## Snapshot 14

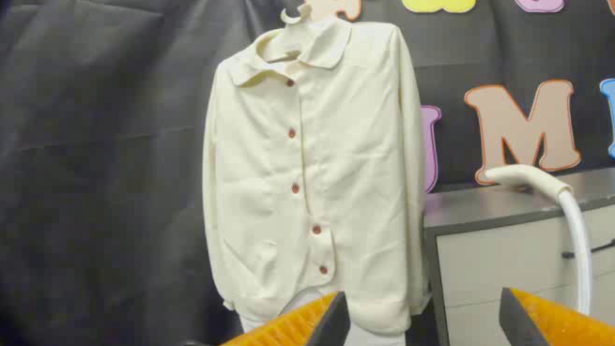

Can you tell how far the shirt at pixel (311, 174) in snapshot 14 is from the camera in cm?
49.8
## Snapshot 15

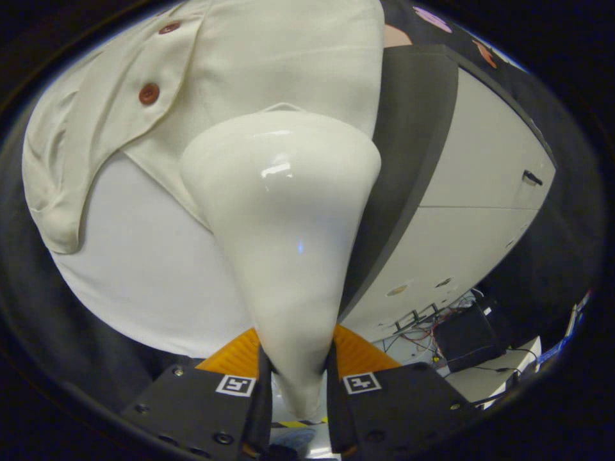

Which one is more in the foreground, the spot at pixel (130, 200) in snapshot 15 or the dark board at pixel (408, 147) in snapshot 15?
spot at pixel (130, 200) in snapshot 15
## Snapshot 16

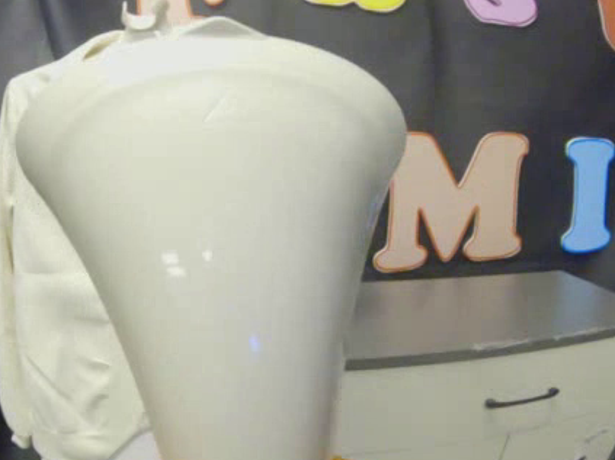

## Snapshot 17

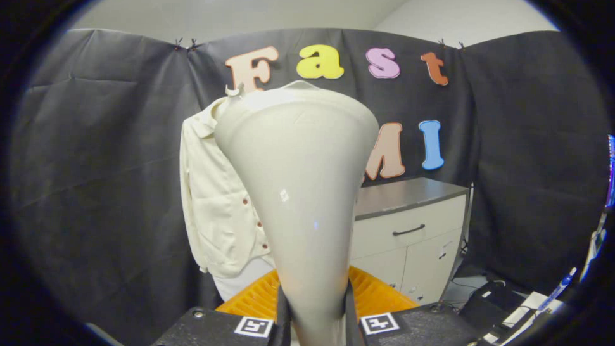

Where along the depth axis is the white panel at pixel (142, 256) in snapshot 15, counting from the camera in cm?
13.2
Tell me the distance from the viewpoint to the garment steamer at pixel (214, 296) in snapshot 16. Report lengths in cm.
9.0
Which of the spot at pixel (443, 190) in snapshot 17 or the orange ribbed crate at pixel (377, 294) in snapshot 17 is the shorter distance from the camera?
orange ribbed crate at pixel (377, 294) in snapshot 17
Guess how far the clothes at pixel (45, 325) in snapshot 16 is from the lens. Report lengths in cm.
49.7
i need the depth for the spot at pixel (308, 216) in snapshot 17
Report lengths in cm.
9.3
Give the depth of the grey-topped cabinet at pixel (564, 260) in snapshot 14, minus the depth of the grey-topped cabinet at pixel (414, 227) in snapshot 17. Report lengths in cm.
-22.9
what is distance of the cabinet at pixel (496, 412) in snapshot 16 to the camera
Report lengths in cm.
53.7
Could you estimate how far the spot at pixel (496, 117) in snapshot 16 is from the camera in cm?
91.3
